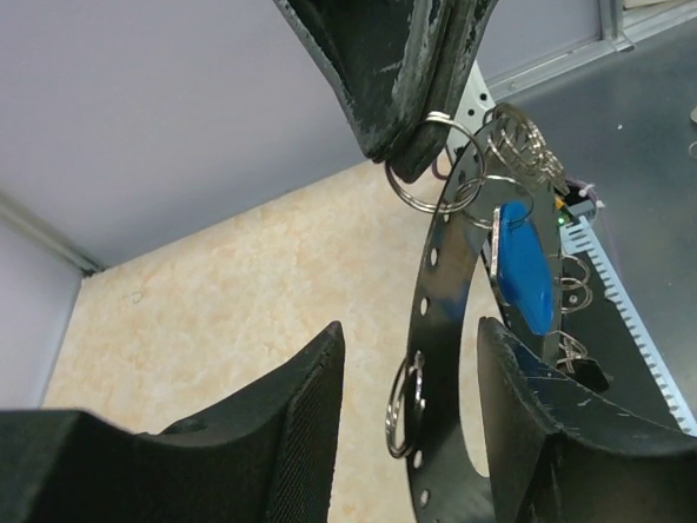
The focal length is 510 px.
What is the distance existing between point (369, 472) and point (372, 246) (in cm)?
30.5

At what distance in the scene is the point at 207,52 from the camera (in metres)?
0.750

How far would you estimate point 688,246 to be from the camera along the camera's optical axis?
19.66 inches

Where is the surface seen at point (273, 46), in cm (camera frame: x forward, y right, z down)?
(74.8, -10.4, -30.8)

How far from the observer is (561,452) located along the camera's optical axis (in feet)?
0.212

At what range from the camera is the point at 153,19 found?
71.5 centimetres

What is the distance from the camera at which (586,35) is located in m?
0.749

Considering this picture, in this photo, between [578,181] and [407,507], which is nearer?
[407,507]

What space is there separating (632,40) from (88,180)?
89.6 centimetres

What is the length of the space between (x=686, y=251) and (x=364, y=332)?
378 millimetres

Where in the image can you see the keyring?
[437, 300]

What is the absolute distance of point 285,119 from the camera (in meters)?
0.839

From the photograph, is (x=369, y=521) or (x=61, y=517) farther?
(x=369, y=521)

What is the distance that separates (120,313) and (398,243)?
1.609 feet

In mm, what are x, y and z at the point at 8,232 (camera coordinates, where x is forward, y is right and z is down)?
(930, -567, -49)

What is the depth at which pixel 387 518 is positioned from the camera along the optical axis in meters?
0.491

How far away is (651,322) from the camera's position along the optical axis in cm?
47.4

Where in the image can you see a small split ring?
[423,185]

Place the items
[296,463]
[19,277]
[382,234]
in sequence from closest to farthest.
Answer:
[296,463] < [382,234] < [19,277]
